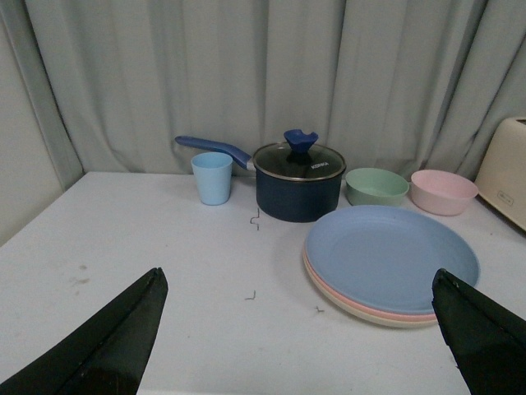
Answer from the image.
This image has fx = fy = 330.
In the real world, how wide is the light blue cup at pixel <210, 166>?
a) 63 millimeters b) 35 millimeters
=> a)
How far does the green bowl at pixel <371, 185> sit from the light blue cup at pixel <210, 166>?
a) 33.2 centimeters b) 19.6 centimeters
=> a)
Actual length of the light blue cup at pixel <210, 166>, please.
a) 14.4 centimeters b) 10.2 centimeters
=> b)
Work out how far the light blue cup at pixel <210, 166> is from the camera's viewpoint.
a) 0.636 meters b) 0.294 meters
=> a)
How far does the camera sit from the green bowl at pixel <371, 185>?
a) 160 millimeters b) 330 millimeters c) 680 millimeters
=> c)
